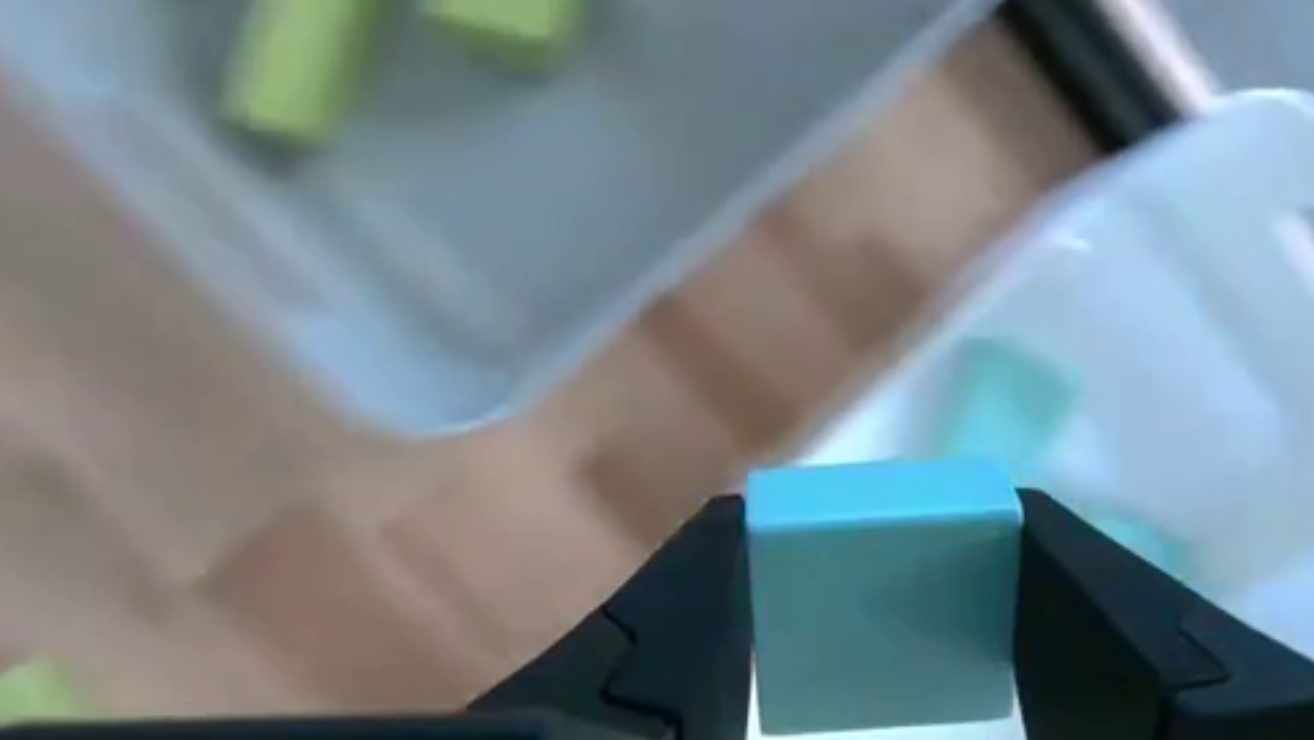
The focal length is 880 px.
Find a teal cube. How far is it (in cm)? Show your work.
Position in the image: (884, 581)
Opposite edges: (881, 460), (898, 728)
Apparent span = √((898 - 881)² + (728 - 460)²) = 269 px
Real span ≈ 3.1 cm
Distance from the camera = focal length × real span / apparent span = 880 × 3.1 / 269 = 10.1 cm
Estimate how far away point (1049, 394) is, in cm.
25.9
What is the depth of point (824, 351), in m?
0.263
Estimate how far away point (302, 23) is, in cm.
20.7
